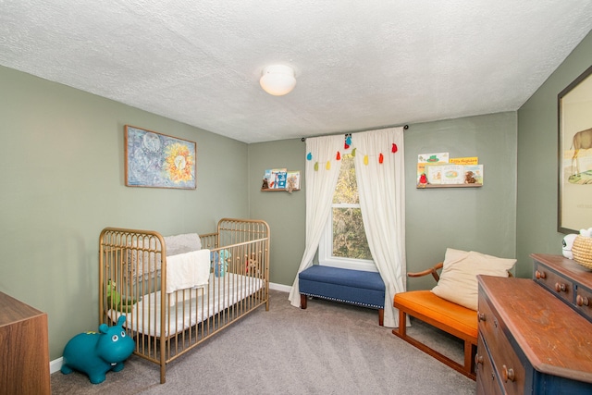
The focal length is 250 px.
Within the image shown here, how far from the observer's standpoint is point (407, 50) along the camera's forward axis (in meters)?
1.48

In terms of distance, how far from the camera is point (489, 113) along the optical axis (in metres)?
2.58

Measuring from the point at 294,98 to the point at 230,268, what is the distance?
205cm

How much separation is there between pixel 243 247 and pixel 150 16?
2.27m

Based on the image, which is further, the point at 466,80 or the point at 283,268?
the point at 283,268

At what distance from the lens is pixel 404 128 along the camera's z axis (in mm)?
2939

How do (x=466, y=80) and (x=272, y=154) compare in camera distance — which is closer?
(x=466, y=80)

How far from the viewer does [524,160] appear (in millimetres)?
2322

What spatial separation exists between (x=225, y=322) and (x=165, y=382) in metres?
0.85

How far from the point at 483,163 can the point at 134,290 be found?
3.73 meters

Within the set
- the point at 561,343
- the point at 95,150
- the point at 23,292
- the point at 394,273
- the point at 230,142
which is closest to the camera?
the point at 561,343

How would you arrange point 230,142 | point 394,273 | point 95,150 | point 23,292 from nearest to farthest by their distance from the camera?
point 23,292, point 95,150, point 394,273, point 230,142

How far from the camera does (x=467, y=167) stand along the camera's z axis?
8.79ft

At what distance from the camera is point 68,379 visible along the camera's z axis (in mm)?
1840

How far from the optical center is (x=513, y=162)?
2.51 meters

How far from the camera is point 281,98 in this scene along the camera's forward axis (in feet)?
7.32

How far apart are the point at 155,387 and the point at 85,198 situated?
1.57 m

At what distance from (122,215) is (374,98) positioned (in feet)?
8.30

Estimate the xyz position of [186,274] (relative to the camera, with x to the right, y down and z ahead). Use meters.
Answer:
(-0.88, 0.62, 2.03)

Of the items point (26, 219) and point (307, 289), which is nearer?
point (26, 219)

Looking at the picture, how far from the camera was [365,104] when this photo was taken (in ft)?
7.64

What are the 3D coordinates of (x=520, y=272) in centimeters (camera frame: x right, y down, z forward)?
(212, 71, 238)

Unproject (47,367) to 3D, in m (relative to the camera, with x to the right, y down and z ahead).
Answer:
(-1.11, 0.76, 1.13)
